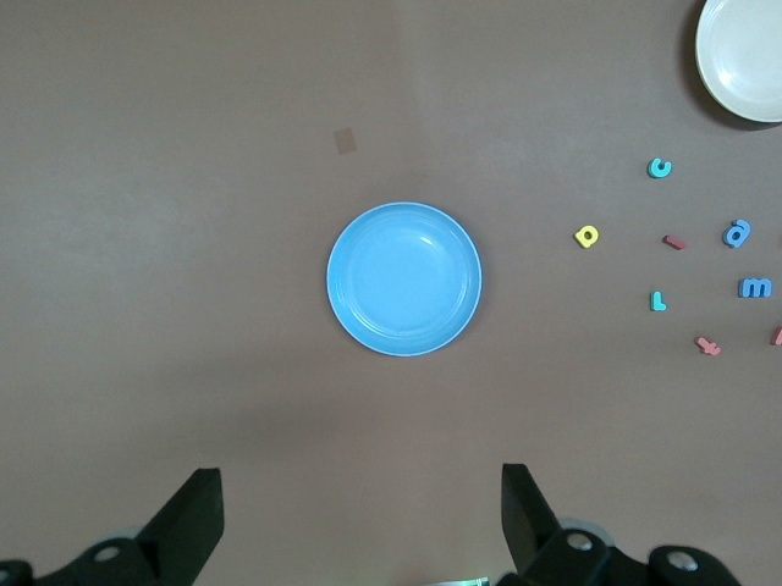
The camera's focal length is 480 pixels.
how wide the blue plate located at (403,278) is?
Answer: 20.0 centimetres.
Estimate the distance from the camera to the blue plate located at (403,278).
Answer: 62.1 centimetres.
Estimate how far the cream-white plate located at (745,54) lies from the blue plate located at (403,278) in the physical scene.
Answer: 50.5 centimetres.
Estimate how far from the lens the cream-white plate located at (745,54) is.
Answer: 58.0 centimetres.
